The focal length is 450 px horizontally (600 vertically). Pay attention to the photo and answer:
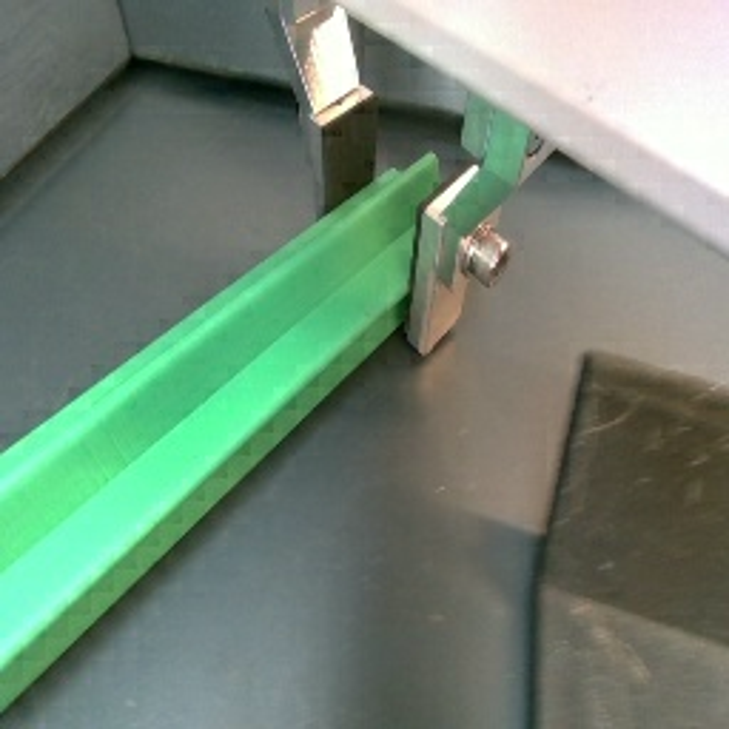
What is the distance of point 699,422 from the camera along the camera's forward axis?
0.299 ft

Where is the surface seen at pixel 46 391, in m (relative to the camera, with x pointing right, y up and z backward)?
(-0.093, -0.005, -0.133)

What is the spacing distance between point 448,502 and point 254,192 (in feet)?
0.405

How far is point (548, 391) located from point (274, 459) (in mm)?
84

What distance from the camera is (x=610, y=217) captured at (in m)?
0.181

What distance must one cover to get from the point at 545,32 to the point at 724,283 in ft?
0.487

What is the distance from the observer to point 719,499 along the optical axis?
3.63 inches

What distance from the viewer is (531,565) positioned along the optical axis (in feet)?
0.362

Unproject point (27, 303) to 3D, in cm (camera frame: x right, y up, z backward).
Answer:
(-11.2, 1.6, -15.0)

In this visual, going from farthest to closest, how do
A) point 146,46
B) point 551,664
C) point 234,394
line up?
point 146,46 > point 234,394 > point 551,664

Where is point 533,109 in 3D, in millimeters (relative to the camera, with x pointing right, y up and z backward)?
(26, 28, -65)

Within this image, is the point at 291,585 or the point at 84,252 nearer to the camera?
the point at 291,585

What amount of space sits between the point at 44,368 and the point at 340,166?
0.106 metres

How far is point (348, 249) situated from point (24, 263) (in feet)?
0.393

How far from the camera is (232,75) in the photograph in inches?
8.66

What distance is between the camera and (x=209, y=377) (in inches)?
4.70

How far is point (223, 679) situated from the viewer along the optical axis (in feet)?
0.318

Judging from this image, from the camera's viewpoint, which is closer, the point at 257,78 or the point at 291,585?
the point at 291,585

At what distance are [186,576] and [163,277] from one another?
0.084 meters

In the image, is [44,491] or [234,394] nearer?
[44,491]

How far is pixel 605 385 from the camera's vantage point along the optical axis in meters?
0.093

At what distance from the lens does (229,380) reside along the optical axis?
0.406 feet

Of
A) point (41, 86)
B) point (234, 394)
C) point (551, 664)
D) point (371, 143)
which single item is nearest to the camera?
point (551, 664)
